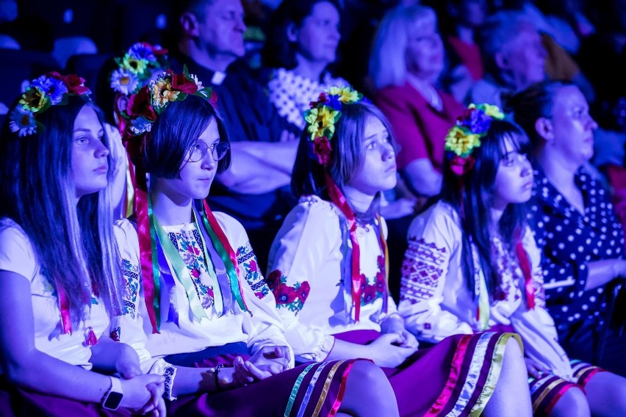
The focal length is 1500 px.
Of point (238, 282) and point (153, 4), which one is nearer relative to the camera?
point (238, 282)

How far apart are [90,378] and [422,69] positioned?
14.4ft

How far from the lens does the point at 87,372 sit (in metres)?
3.22

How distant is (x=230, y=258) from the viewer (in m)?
3.87

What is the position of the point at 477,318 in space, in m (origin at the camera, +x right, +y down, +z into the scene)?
(0.53, 0.36, 4.87)

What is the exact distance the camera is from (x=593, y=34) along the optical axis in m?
9.77

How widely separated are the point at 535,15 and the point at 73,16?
431cm

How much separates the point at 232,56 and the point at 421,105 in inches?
43.0

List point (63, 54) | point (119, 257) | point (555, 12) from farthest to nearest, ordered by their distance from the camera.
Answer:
point (555, 12) > point (63, 54) > point (119, 257)

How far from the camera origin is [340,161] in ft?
15.1

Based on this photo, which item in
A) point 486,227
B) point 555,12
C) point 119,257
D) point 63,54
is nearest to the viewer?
point 119,257

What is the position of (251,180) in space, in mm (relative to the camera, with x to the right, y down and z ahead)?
(-230, -103, 5621)

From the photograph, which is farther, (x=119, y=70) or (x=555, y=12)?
(x=555, y=12)

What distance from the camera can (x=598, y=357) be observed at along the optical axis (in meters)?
5.53

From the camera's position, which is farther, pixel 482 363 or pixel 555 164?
pixel 555 164

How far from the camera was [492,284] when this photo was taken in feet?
16.4

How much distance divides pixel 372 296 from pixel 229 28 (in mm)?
1956

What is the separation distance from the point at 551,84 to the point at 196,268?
297 cm

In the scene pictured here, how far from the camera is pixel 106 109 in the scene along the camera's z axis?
5.09 meters

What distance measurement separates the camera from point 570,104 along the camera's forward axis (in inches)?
242

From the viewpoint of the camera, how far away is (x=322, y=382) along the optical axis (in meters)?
3.31

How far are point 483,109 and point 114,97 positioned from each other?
129cm

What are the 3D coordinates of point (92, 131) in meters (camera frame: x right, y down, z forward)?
(-0.51, -0.18, 3.49)
